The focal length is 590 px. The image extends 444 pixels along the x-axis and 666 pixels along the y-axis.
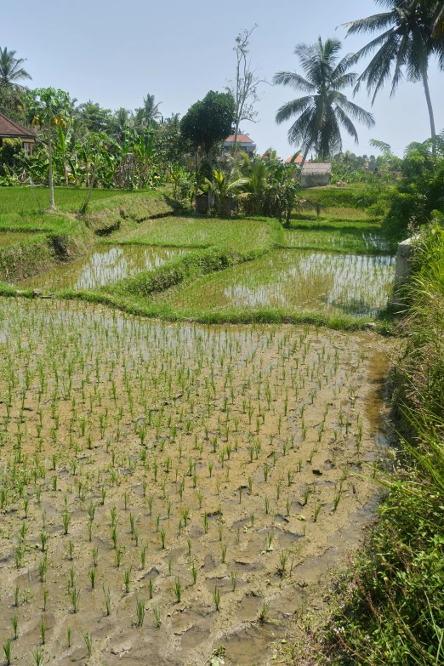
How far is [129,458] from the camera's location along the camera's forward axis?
4.02 meters

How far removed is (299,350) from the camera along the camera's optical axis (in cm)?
652

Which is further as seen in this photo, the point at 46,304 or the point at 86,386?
the point at 46,304

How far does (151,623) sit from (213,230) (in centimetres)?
1364

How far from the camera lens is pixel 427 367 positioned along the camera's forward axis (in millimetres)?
4113

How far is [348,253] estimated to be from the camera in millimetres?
13758

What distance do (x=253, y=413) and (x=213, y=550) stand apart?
1.83m

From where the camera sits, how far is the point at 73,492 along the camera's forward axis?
11.7ft

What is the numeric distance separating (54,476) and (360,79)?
20.2 metres

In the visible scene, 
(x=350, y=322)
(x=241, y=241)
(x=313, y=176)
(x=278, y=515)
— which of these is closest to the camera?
(x=278, y=515)

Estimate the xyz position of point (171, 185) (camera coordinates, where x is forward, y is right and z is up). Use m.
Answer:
(26.80, -2.29, 6.70)

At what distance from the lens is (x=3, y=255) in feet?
30.7

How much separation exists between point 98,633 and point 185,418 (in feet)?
7.33

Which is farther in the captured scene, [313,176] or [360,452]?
[313,176]

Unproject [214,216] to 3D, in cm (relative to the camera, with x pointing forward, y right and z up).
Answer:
(1925, -24, 379)

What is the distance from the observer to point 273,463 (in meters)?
4.02

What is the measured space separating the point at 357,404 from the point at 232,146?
74.9 feet

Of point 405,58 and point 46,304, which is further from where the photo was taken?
point 405,58

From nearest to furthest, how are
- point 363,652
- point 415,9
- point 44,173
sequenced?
1. point 363,652
2. point 415,9
3. point 44,173

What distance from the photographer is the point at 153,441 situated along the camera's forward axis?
4266mm

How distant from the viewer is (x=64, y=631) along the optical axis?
254cm

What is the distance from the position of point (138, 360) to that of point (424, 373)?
2899 millimetres

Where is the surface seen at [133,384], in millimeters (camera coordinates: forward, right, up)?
(5273, -784, -462)
